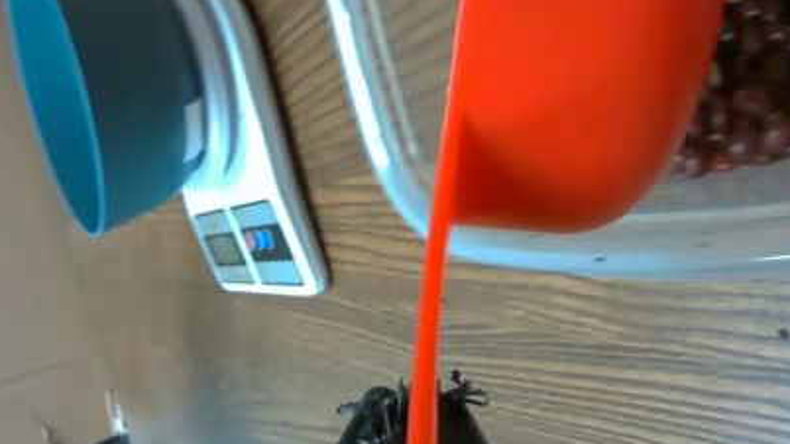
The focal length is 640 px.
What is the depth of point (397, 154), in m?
0.179
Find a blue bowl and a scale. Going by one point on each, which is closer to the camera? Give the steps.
Blue bowl: at (105, 55), depth ≈ 30.3 cm
Scale: at (244, 201), depth ≈ 39.1 cm
Compare the depths: 30.3 < 39.1
Closer to the camera: blue bowl
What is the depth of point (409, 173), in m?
0.178
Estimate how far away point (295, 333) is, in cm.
43.5
